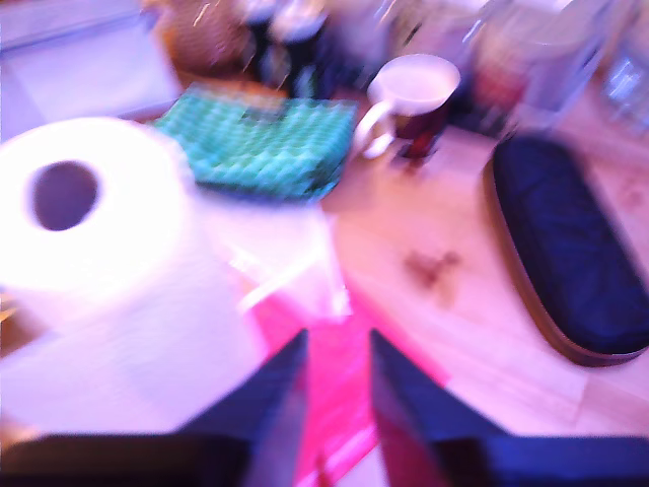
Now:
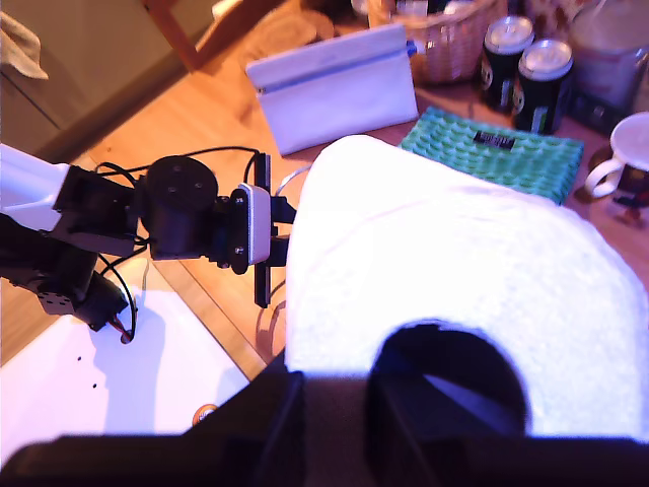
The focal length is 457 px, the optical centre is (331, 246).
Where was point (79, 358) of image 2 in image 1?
out of view
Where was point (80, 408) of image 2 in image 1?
out of view
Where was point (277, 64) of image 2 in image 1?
out of view
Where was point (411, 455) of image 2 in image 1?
on the gripper
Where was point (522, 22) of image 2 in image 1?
out of view
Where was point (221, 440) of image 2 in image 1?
on the gripper
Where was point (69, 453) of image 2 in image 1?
on the gripper
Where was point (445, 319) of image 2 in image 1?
moved
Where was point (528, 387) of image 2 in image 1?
moved
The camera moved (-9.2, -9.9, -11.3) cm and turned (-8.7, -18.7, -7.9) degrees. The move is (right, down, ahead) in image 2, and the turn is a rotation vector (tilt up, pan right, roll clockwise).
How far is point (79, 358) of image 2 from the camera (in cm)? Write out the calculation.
Same point in image 1: out of view, so can't triangulate
Depth ≈ 63.1 cm
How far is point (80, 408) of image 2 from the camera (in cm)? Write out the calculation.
Same point in image 1: out of view, so can't triangulate
Depth ≈ 58.8 cm
